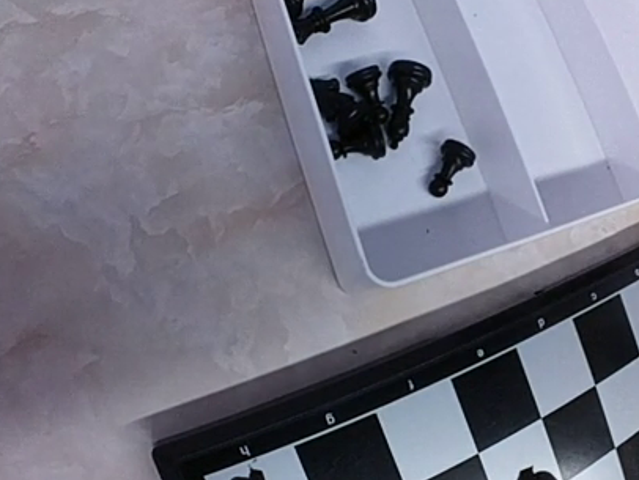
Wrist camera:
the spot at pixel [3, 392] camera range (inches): 7.0
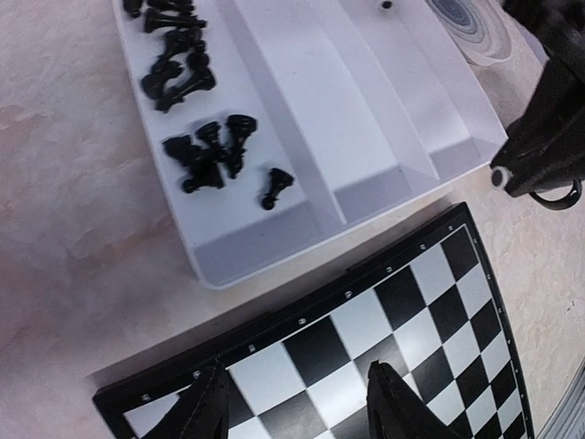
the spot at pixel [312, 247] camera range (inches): 6.3
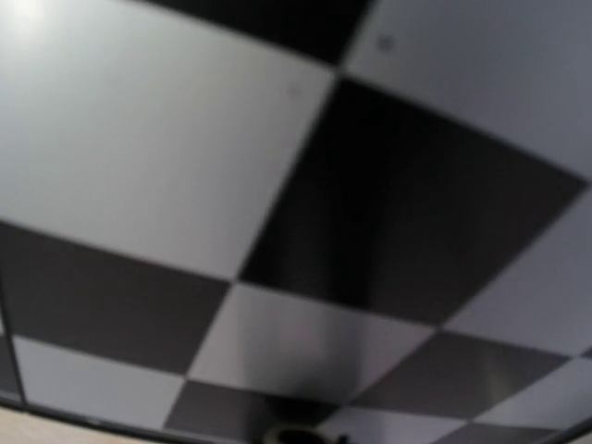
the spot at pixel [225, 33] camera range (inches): 1.4
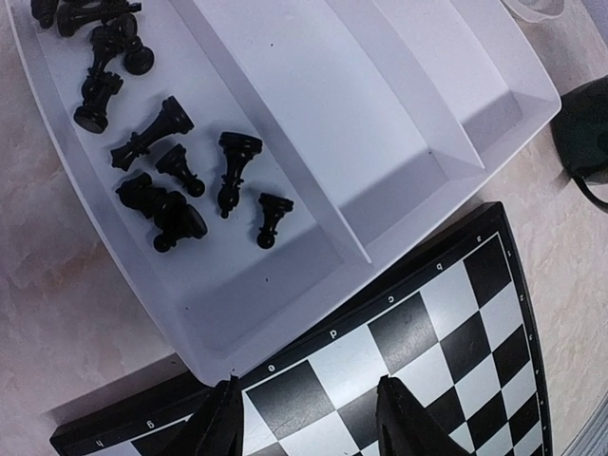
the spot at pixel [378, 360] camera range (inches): 5.9
